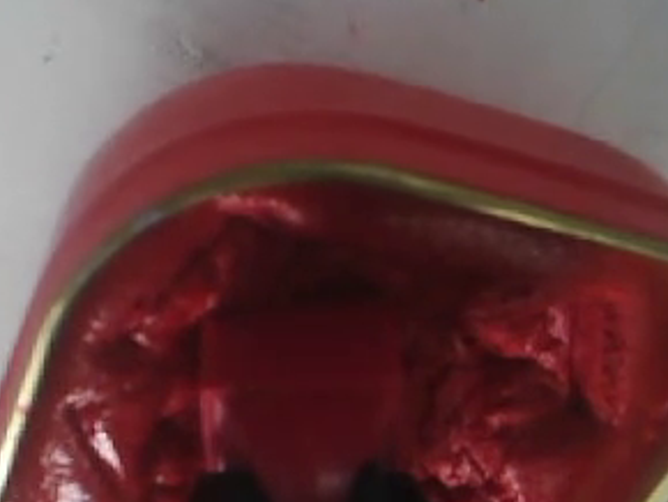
Q: I'd like the distance from the camera to the spot at pixel x=648, y=166. Answer in a sentence.
A: The scene depth at the spot at pixel x=648, y=166 is 0.169m.
Q: I'd like the distance from the camera to the red ink tin located at x=252, y=120. Answer in a sentence.
A: The scene depth at the red ink tin located at x=252, y=120 is 0.132m.
Q: I'd like the distance from the camera to the spot at pixel x=120, y=420. Answer in a sentence.
A: The scene depth at the spot at pixel x=120, y=420 is 0.132m.
Q: I'd like the distance from the camera to the spot at pixel x=125, y=61. Answer in a sentence.
A: The scene depth at the spot at pixel x=125, y=61 is 0.158m.
Q: I'd like the distance from the camera to the red stamp located at x=309, y=376. Answer in a sentence.
A: The scene depth at the red stamp located at x=309, y=376 is 0.114m.
Q: I'd like the distance from the camera to the spot at pixel x=208, y=70. Answer in a sentence.
A: The scene depth at the spot at pixel x=208, y=70 is 0.160m.
Q: Less than 0.29m between the lens and the spot at pixel x=457, y=420? Answer yes or no.
A: yes
Q: Depth to the spot at pixel x=305, y=116, please. Answer in a sentence.
A: Judging by eye, the spot at pixel x=305, y=116 is 0.135m from the camera.
